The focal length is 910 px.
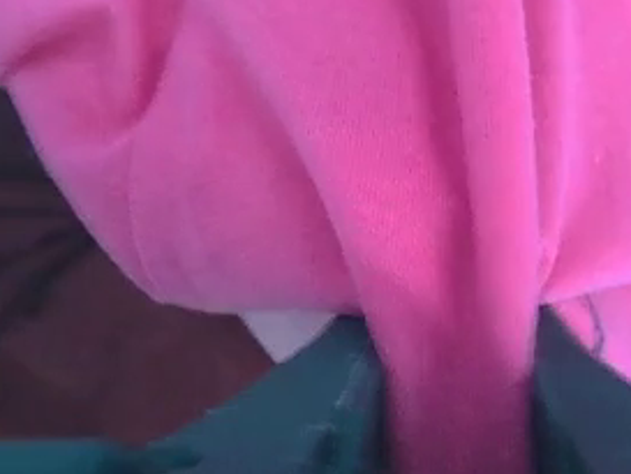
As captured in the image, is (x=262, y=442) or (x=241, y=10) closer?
(x=262, y=442)

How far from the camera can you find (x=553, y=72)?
119mm

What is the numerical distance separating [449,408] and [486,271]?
0.02 metres

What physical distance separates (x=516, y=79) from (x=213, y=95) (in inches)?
1.66

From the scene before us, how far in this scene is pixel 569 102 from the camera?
120 mm

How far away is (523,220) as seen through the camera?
107mm

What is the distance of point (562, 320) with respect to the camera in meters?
0.12

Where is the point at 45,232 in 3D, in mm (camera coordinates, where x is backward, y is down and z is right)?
(-303, -2, -84)

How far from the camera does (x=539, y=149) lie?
0.12 m

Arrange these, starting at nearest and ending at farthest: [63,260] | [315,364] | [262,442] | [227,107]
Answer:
1. [262,442]
2. [315,364]
3. [227,107]
4. [63,260]

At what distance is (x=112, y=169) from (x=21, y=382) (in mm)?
187

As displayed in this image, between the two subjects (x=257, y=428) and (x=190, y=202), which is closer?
(x=257, y=428)

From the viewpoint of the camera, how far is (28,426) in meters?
0.30

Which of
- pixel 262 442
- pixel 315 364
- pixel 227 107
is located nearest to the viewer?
pixel 262 442

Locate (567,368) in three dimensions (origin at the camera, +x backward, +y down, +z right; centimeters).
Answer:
(-9.9, 1.5, 2.8)

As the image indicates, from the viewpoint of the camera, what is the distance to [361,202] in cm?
11.0

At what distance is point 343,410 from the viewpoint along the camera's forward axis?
92 mm

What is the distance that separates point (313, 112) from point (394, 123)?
1.0 cm

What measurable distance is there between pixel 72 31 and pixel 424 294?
0.07 m

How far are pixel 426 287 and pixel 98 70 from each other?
61 millimetres

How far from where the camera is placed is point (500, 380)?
0.11 m

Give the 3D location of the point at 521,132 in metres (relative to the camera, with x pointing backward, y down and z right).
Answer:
(-0.109, -0.013, 0.025)

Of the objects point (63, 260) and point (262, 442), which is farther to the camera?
point (63, 260)
